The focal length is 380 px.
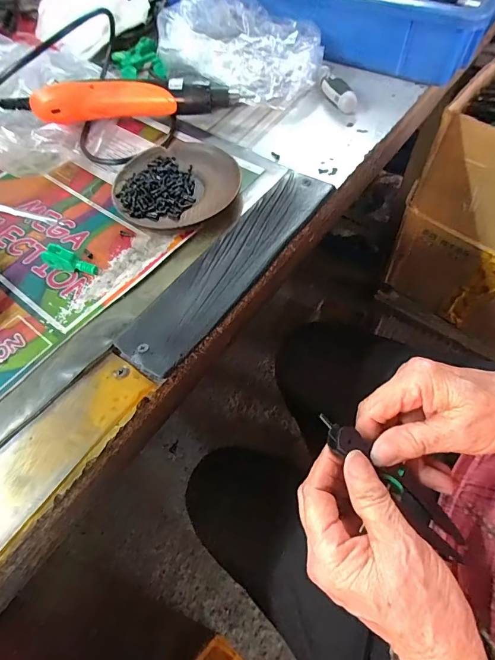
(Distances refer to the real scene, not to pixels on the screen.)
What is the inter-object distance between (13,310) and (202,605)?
2.260ft

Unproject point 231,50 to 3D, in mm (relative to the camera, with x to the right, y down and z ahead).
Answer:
(-17, -307, 413)

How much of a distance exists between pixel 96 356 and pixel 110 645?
2.253 feet

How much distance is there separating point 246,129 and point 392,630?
438 millimetres

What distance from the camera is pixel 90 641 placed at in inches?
26.08

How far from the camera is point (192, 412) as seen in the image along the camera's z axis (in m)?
0.902

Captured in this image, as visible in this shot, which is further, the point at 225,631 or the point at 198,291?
the point at 225,631

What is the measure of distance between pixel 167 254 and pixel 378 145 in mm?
245

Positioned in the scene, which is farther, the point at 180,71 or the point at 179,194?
the point at 180,71

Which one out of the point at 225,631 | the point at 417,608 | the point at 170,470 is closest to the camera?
the point at 417,608

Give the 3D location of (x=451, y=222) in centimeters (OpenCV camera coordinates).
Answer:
(30.9, -16.3, 57.1)

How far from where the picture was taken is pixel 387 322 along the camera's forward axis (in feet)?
2.489

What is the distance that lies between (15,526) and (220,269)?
0.682 ft

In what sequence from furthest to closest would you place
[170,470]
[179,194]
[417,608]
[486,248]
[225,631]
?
[170,470], [225,631], [486,248], [179,194], [417,608]

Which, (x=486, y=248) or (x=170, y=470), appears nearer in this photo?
(x=486, y=248)

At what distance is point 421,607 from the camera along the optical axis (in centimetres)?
18.6

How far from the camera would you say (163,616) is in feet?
2.333

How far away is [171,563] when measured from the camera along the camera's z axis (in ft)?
2.486

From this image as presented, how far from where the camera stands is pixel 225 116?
16.78 inches

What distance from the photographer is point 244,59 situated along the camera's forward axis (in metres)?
0.411

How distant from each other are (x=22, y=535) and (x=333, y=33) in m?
0.568

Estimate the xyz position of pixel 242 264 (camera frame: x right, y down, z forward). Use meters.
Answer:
(-0.004, -0.052, 0.297)

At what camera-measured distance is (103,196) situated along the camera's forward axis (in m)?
0.364
